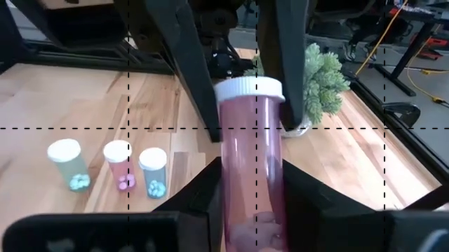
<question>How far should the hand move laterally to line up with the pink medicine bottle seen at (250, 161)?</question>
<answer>Left: 0.003 m.</answer>
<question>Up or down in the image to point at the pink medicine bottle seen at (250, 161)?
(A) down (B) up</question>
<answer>B</answer>
